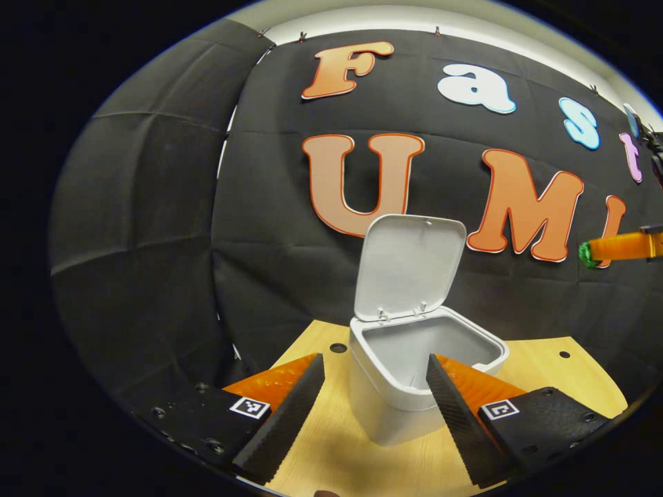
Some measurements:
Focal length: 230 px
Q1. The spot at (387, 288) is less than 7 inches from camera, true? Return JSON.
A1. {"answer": false}

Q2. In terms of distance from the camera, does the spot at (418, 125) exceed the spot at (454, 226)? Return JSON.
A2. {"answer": true}

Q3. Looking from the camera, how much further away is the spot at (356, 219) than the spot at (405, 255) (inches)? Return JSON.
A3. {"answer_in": 9.8}

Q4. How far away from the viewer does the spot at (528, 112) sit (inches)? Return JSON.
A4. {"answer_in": 12.6}

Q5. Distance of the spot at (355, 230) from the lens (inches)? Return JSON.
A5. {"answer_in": 23.4}

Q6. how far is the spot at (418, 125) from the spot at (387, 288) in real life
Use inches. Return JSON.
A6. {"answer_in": 18.5}

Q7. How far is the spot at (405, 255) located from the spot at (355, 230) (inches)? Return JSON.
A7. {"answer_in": 10.7}

